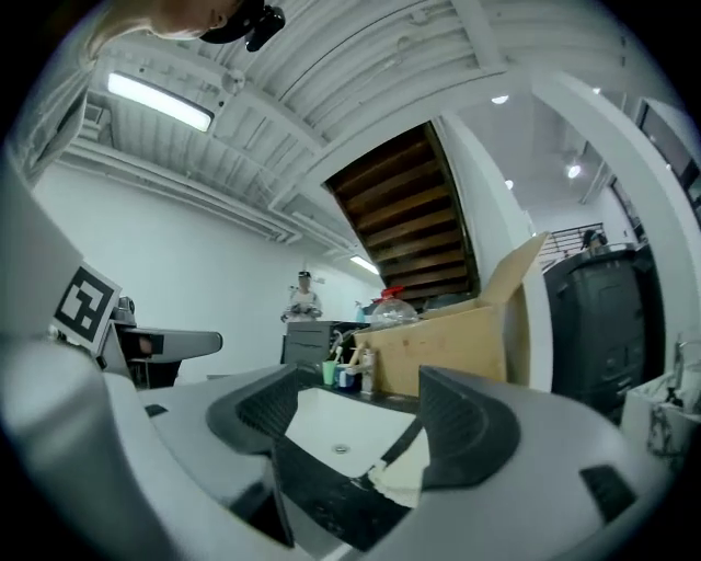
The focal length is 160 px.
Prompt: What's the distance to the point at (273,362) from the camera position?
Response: The camera is 227cm from the point at (273,362).

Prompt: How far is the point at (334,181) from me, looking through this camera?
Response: Its depth is about 192cm.

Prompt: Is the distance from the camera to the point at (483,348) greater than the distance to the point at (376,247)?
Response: no

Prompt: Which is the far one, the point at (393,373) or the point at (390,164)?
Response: The point at (390,164), by depth.

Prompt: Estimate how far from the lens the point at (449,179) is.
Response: It's about 139cm away.

